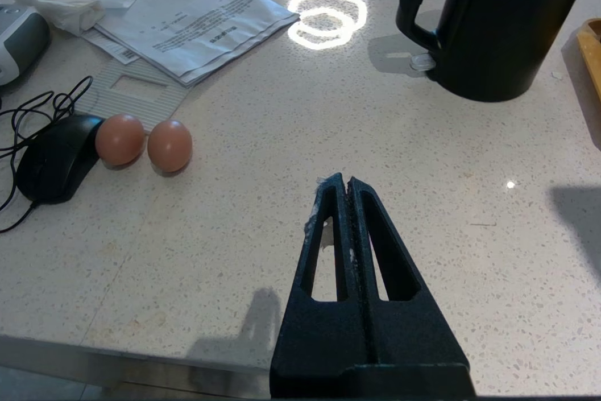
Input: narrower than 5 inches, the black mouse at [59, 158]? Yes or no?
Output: yes
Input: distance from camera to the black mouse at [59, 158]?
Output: Approximately 14.9 inches.
